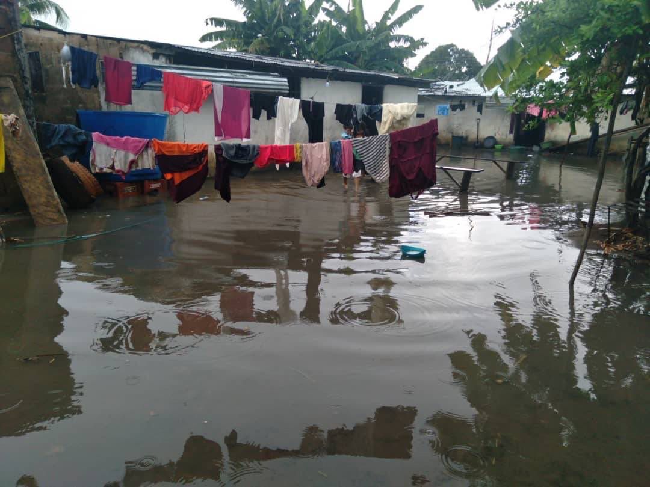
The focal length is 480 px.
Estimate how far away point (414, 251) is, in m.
6.71
